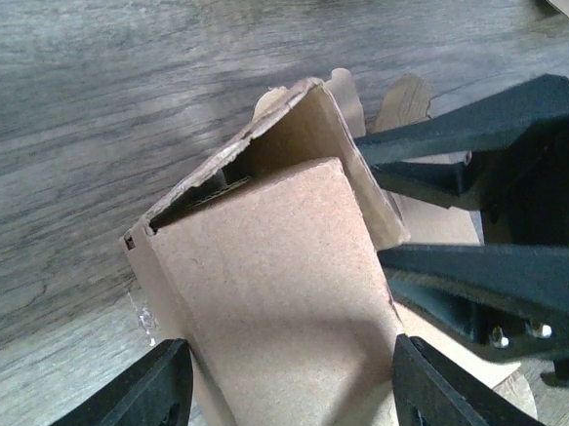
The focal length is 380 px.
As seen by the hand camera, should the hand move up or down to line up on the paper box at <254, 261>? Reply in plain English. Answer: To aim directly at the paper box at <254, 261>, the end effector must shift, in its own camera frame, up.
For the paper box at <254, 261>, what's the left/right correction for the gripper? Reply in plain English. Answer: The left/right gap between the gripper fingers and the paper box at <254, 261> measures 8 millimeters to the left.
